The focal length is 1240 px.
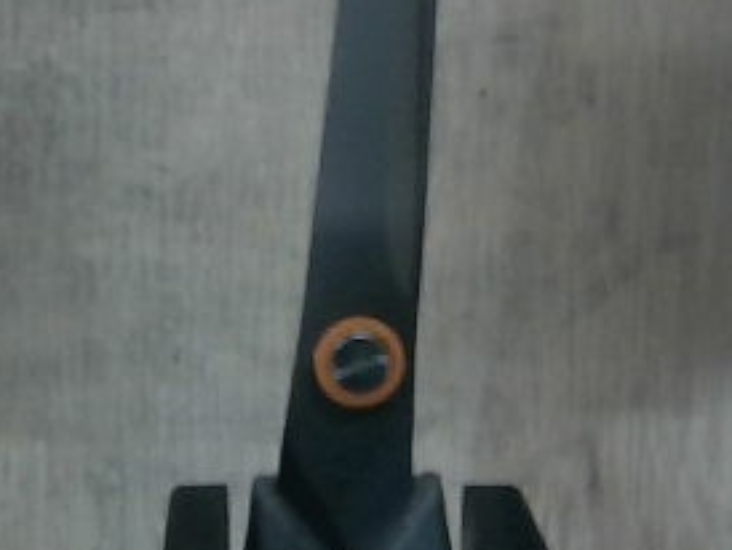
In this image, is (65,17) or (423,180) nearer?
(423,180)

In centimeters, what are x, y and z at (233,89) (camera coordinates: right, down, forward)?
(-1.9, -2.7, 18.0)

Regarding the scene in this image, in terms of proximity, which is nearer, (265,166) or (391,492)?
(391,492)

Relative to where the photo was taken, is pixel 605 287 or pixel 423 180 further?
pixel 605 287

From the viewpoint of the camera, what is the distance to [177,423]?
180 mm

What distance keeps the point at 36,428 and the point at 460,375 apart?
0.063m

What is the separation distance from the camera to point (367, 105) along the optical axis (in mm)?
147

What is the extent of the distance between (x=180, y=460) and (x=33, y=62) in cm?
6.2

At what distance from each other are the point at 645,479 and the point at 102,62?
4.03 inches

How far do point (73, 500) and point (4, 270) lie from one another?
35 mm

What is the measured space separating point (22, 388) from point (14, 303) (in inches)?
0.49

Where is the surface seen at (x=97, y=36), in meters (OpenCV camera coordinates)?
(-0.039, -0.035, 0.176)

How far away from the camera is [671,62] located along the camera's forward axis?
0.190m

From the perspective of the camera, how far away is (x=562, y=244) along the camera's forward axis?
18.8 centimetres

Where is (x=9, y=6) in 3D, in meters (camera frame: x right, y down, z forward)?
(-0.052, -0.039, 0.174)

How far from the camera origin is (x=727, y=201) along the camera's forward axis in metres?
0.193

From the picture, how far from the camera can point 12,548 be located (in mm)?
178

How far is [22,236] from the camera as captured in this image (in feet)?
0.578

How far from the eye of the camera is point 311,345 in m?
0.146

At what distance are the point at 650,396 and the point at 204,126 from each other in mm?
78

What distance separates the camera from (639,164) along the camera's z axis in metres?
0.190
